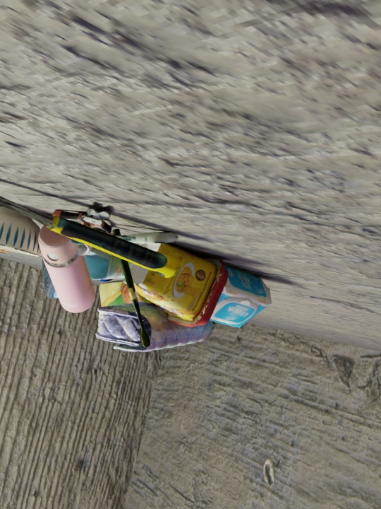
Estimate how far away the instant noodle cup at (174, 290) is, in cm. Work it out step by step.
Edge pixels: (139, 267), (209, 293)
Real size across the line of sight ~ 11.7 cm
Size in pixels = sqrt((209 - 139)**2 + (293 - 267)**2) = 75 px
Focal length ~ 650 px
Distance = focal length * real size / size in pixels = 650 * 11.7 / 75 = 101.4 cm
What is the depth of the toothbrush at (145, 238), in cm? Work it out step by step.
Edge pixels: (123, 239), (178, 236)
Real size across the line of sight ~ 7.9 cm
Size in pixels = sqrt((178 - 123)**2 + (239 - 236)**2) = 55 px
Distance = focal length * real size / size in pixels = 650 * 7.9 / 55 = 93.4 cm
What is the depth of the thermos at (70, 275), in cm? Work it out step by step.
Edge pixels: (46, 226), (81, 312)
Real size across the line of sight ~ 15.4 cm
Size in pixels = sqrt((81 - 46)**2 + (312 - 226)**2) = 93 px
Distance = focal length * real size / size in pixels = 650 * 15.4 / 93 = 107.6 cm
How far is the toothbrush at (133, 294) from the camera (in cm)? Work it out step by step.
Edge pixels: (119, 229), (143, 349)
Real size across the line of sight ~ 18.4 cm
Size in pixels = sqrt((143 - 119)**2 + (349 - 229)**2) = 122 px
Distance = focal length * real size / size in pixels = 650 * 18.4 / 122 = 98.0 cm
